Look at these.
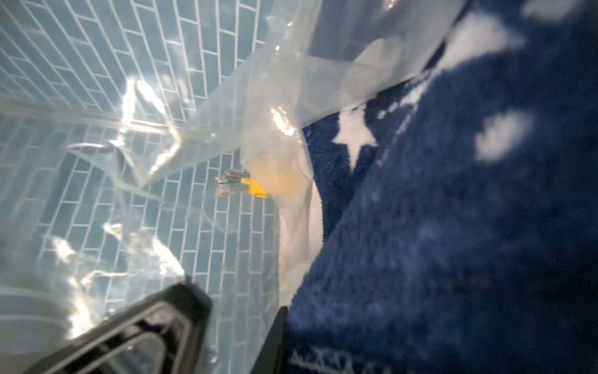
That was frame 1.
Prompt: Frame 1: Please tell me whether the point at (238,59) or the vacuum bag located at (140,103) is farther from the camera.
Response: the vacuum bag located at (140,103)

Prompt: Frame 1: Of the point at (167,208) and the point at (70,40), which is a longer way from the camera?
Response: the point at (167,208)

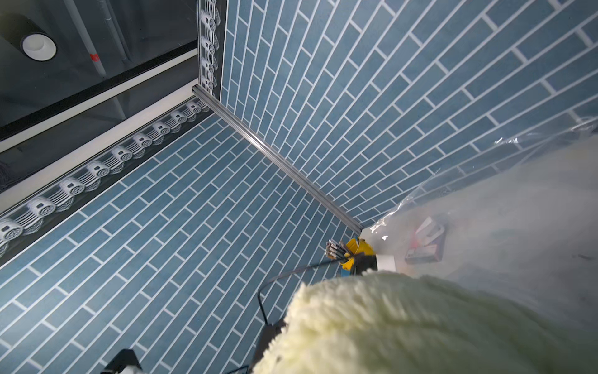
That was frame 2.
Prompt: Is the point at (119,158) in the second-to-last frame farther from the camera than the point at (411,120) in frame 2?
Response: yep

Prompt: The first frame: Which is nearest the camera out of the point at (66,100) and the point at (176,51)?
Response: the point at (176,51)

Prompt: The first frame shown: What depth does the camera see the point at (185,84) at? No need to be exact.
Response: 600 millimetres

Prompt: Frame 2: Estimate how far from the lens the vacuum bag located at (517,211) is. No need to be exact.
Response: 415 millimetres

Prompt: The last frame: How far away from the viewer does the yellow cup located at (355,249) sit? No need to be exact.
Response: 627 millimetres

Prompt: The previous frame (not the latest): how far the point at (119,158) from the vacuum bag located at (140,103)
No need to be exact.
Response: 175 millimetres

